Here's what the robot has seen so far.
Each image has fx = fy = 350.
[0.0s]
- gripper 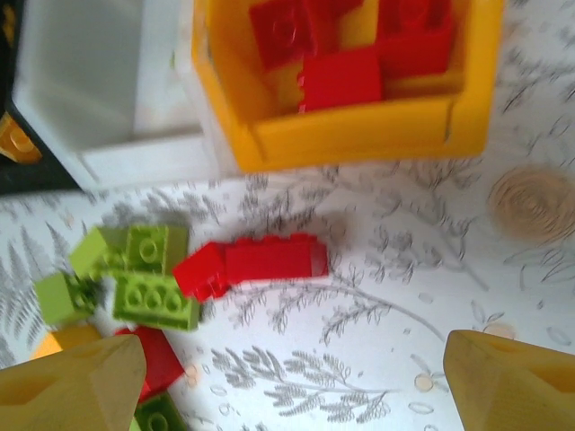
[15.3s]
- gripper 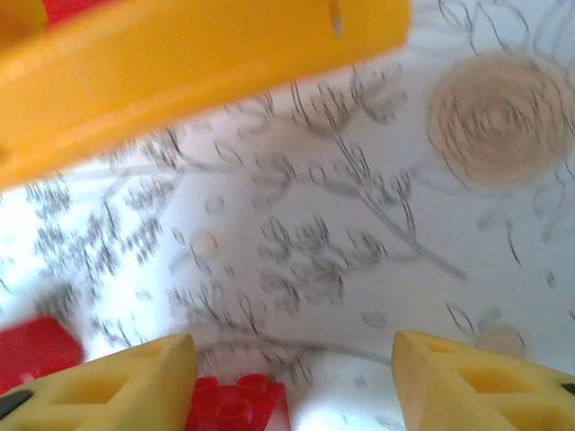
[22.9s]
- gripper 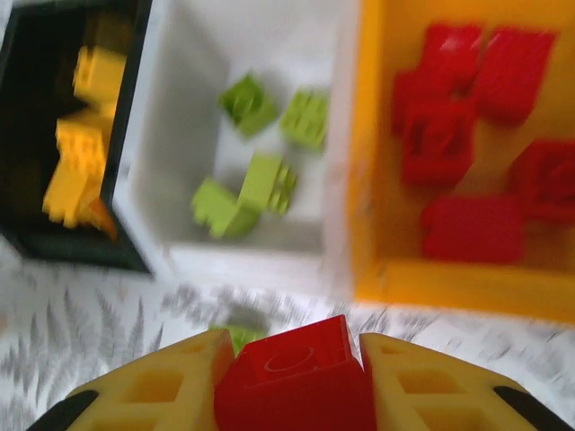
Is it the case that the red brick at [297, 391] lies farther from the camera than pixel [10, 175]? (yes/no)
No
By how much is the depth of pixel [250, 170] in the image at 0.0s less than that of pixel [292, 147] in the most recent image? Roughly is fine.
53mm
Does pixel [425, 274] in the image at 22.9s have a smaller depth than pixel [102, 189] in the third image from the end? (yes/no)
Yes
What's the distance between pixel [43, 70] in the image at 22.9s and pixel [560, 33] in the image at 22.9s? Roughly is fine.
342mm
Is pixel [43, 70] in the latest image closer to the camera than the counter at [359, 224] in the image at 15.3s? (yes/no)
No
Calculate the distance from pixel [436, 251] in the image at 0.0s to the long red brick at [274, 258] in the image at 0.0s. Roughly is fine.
84mm
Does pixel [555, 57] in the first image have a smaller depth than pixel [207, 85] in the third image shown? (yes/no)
Yes
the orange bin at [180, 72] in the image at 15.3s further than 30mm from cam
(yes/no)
Yes
